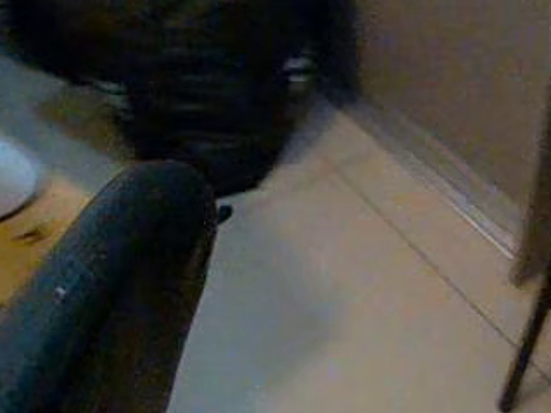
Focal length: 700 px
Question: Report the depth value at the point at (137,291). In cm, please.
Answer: 7.7 cm.

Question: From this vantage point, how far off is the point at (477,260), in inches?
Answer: 39.2 in.

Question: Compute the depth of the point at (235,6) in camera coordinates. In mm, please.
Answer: 1037 mm.

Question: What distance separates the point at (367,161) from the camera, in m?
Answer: 1.188 m.

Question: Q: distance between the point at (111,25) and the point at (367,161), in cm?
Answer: 45.2 cm.

